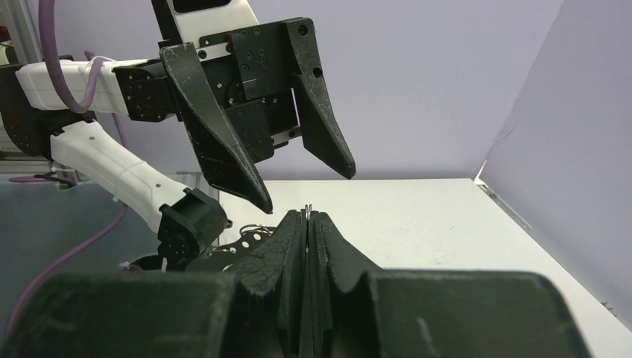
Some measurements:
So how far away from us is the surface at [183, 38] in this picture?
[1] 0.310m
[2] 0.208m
2
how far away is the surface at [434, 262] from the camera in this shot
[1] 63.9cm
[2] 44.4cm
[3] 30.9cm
1
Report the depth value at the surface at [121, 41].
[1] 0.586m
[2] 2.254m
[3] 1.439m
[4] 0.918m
1
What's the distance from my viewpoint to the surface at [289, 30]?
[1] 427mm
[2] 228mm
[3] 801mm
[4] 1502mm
2
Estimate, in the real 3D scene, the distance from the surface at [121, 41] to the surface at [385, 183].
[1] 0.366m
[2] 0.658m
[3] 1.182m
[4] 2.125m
2
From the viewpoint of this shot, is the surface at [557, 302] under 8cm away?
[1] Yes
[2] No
1
